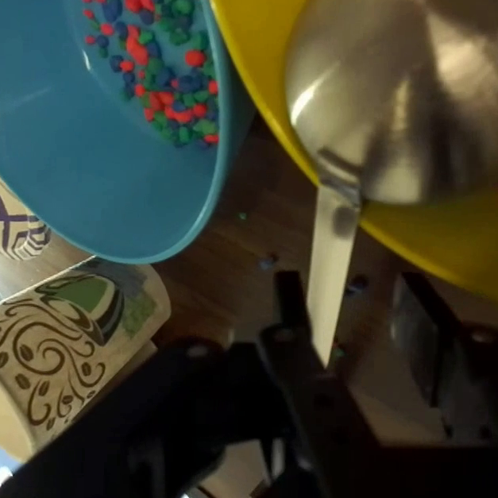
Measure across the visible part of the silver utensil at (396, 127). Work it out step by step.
Actual size ≈ 5.5 cm
Edges: (295, 27), (462, 192)
Size in pixels = sqrt((462 - 295)^2 + (192 - 27)^2) = 235 px
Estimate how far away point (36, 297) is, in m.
0.31
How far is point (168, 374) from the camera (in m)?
0.11
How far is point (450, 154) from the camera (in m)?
0.13
